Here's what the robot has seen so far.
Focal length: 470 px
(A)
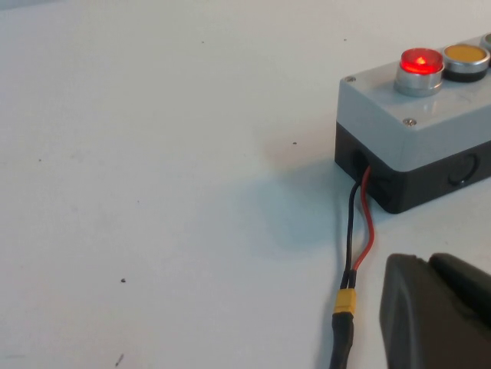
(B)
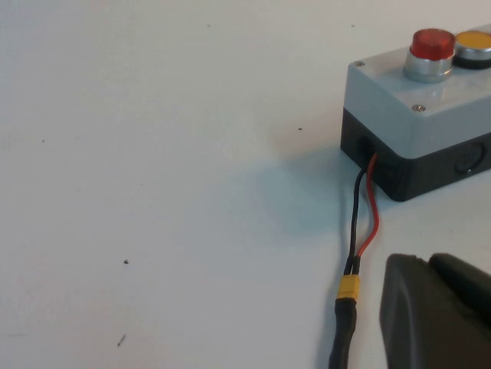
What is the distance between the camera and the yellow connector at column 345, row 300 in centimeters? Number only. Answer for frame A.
24.7
